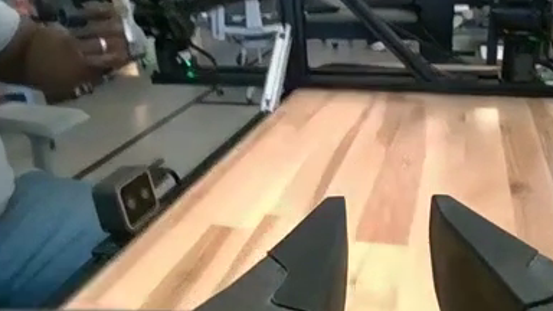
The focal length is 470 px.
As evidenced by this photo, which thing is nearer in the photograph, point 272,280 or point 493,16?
point 272,280

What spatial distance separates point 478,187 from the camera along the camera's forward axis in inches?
17.50

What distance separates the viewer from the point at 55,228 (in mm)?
874

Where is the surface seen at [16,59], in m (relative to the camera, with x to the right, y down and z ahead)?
(-0.469, -0.176, 0.907)

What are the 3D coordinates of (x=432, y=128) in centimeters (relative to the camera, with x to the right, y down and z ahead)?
(20.6, -3.5, 59.3)

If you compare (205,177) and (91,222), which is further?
(91,222)

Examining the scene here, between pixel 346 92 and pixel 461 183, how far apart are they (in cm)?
34.7

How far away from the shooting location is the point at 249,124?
26.53 inches

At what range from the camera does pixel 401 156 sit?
1.741ft

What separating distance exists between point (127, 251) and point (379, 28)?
1.660ft

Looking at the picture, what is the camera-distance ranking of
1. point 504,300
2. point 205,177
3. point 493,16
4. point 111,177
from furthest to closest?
1. point 493,16
2. point 205,177
3. point 111,177
4. point 504,300

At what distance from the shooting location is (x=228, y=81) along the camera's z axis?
0.870 meters

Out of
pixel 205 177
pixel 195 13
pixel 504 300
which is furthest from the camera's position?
pixel 195 13

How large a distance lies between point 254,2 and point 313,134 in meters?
0.535

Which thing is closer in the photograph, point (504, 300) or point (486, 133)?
point (504, 300)

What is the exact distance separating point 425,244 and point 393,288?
0.061m

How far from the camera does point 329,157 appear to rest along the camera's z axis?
1.793 feet

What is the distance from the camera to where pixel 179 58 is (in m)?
0.890

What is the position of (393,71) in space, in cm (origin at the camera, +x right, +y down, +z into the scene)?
(20.7, -14.8, 79.4)

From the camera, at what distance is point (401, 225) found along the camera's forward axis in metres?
0.405

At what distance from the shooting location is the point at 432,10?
1021 mm

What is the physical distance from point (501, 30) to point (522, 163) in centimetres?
27.0

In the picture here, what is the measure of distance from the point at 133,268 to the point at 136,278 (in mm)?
14
